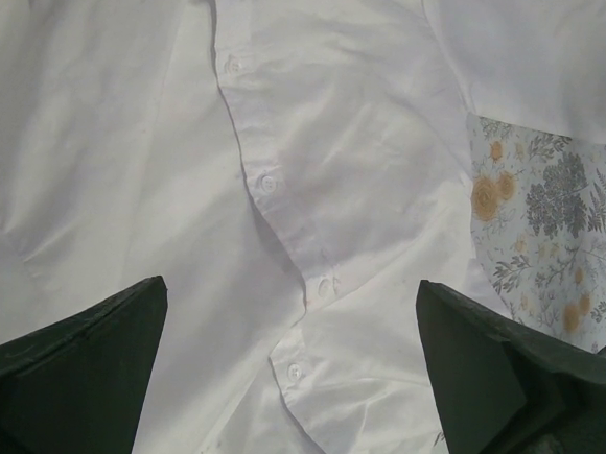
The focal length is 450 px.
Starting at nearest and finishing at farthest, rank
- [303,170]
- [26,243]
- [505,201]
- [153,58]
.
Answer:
[26,243], [153,58], [303,170], [505,201]

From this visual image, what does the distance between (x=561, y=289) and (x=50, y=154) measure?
0.55 m

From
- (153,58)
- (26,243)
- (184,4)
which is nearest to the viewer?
(26,243)

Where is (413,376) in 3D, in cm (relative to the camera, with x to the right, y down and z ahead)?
(9.0, 12.2, 36.4)

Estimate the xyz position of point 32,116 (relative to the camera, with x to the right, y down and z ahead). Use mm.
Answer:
(-131, -54, 215)

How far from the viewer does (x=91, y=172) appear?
21.8cm

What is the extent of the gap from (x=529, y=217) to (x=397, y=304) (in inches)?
9.25

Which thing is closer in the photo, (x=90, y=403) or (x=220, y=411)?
(x=90, y=403)

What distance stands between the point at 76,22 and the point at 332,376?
26.8cm

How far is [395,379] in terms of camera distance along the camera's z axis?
35.4cm

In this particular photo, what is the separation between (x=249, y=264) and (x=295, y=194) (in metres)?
0.06

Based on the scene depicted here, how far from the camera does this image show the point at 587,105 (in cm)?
58.9

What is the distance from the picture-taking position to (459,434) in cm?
11.1

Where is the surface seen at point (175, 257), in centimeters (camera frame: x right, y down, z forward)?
(-7.6, 1.8, 26.5)

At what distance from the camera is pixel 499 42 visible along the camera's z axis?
1.568 ft

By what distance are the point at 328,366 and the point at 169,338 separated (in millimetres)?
118

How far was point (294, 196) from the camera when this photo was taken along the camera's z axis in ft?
1.01

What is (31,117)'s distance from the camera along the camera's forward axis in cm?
21.5

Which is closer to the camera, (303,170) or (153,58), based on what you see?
(153,58)

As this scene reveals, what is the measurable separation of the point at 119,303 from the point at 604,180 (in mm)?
680

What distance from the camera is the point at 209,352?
0.25 meters

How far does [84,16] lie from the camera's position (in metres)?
0.23
